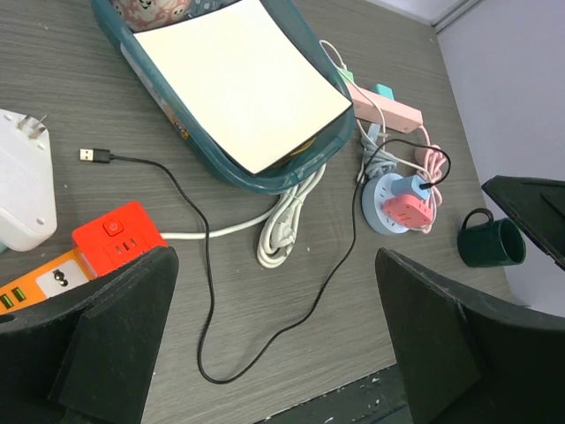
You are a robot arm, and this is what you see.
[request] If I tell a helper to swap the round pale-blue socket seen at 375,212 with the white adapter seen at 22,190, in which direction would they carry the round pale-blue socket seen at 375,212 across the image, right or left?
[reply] left
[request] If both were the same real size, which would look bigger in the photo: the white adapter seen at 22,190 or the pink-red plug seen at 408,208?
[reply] the white adapter
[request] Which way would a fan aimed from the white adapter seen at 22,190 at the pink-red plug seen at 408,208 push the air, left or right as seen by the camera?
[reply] right
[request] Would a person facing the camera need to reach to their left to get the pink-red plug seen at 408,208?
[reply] yes
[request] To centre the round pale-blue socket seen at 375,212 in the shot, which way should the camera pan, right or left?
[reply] right
